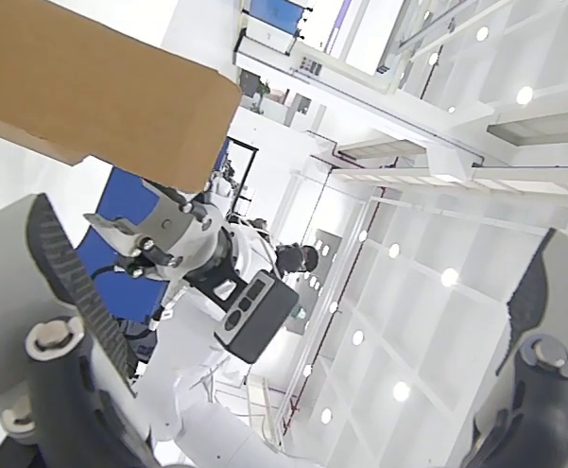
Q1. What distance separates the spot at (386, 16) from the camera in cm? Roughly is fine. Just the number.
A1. 830

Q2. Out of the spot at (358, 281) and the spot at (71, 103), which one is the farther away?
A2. spot at (358, 281)

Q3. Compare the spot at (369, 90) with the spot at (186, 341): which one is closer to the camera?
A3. spot at (186, 341)

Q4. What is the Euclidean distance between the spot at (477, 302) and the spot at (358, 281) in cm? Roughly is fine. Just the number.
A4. 273

